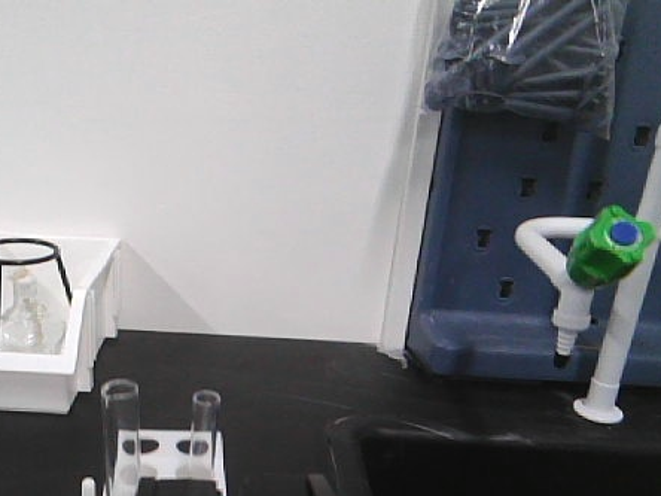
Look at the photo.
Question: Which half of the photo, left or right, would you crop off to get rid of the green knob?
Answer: right

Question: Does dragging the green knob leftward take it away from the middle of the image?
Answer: no

